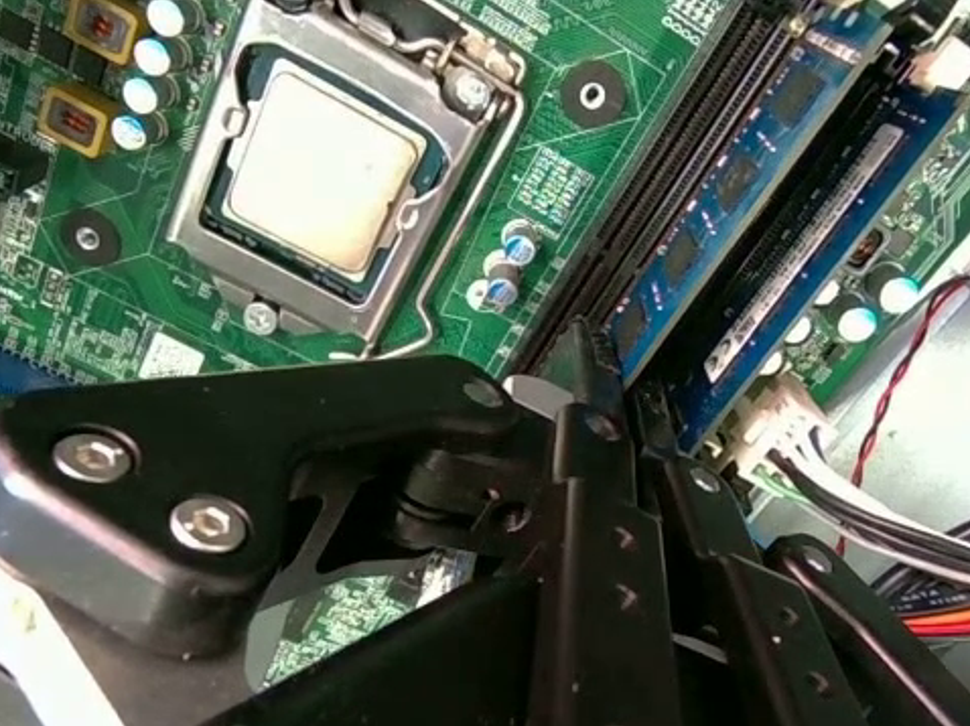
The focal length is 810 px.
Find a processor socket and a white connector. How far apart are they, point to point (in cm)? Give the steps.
Processor socket: pixel (325, 169), depth ≈ 15.1 cm
White connector: pixel (786, 432), depth ≈ 15.9 cm
Difference in the image plane ≈ 10.2 cm
Depth difference = 15.9 - 15.1 = 0.8 cm
Total distance = √(difference in the image plane² + depth difference²) = √(10.2² + 0.8²) = 10.2 cm
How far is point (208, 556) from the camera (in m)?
0.072
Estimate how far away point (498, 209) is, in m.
0.160
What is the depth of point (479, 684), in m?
0.076
